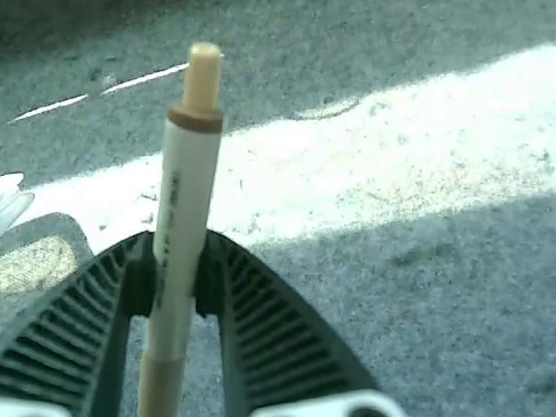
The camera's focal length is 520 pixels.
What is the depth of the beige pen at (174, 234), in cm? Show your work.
Real size: about 1.1 cm
Opposite edges: (155, 232), (205, 238)
Apparent size = sqrt((205 - 155)^2 + (238 - 232)^2) = 50 px
Distance from the camera = focal length * real size / apparent size = 520 * 1.1 / 50 = 11.4 cm
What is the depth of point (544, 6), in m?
0.323
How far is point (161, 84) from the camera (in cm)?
38.9
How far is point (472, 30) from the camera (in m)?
0.331
